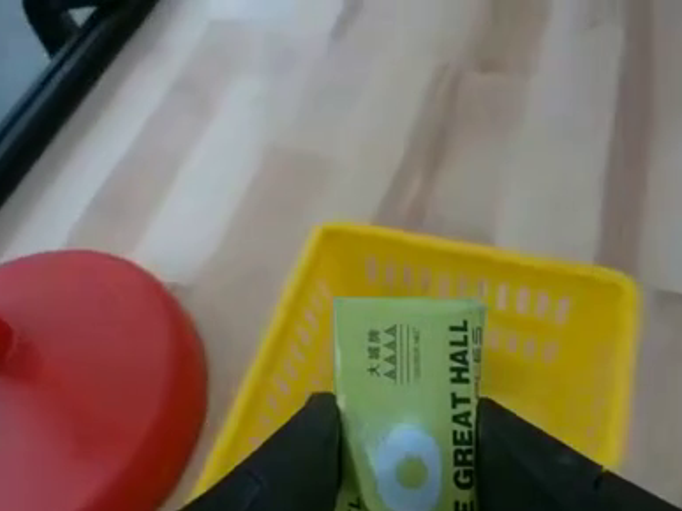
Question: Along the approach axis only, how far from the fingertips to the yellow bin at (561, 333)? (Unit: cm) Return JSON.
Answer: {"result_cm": 10.5}

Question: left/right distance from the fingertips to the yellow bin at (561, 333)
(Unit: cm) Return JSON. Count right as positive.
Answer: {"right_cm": 6.8}

